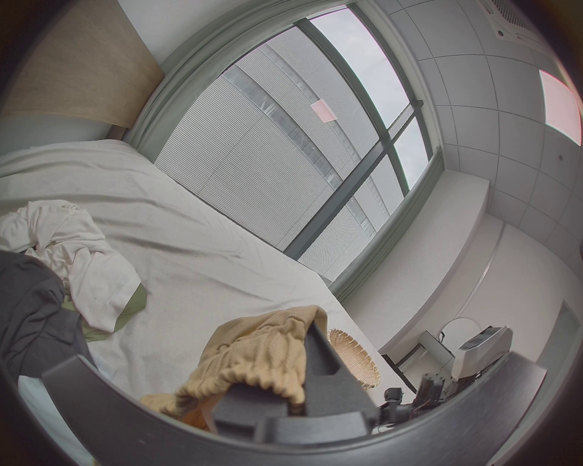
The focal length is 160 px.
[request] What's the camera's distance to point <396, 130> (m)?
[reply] Roughly 1.330 meters
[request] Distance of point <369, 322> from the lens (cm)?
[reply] Roughly 158.1 centimeters
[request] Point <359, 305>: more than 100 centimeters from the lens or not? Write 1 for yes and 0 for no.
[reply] 1
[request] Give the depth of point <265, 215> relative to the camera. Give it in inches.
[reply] Roughly 51.7 inches
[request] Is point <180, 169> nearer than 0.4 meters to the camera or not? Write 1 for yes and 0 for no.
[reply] 0
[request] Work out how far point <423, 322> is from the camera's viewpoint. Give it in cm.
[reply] Roughly 155.2 centimeters
